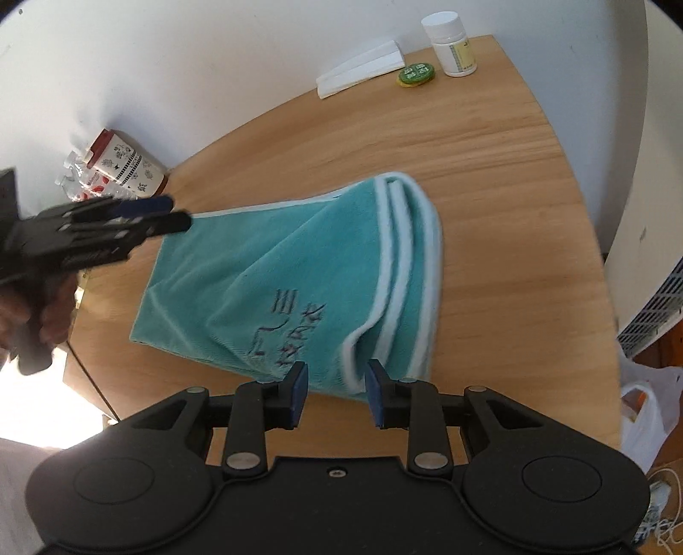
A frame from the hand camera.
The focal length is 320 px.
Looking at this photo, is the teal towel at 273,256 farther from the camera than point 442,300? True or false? true
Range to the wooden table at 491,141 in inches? 8.5
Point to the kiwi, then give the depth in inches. can't see any kiwi
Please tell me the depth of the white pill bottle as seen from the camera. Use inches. 9.2
